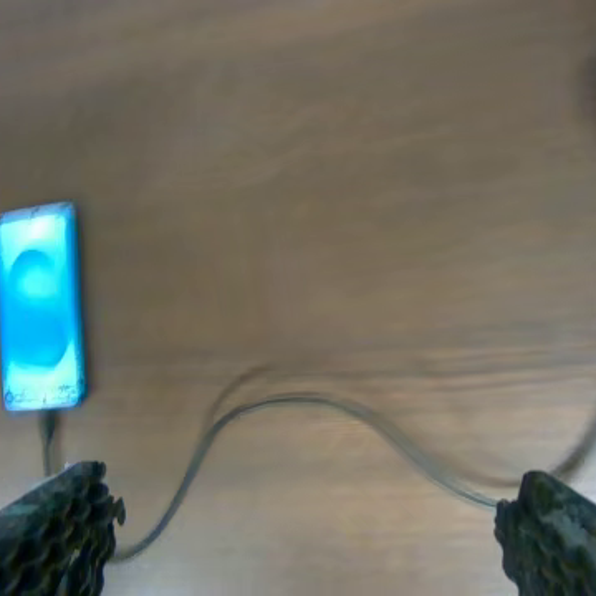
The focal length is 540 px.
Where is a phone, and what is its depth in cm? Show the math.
Location: (33, 232)
Edges: (33, 208), (45, 407)
Size in the image = √((45 - 33)² + (407 - 208)²) = 199 px
True size ≈ 16.3 cm
Depth = focal length × true size / size in the image = 540 × 16.3 / 199 = 44.2 cm
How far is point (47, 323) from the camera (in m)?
0.429
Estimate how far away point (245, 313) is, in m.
0.404
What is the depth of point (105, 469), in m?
0.421
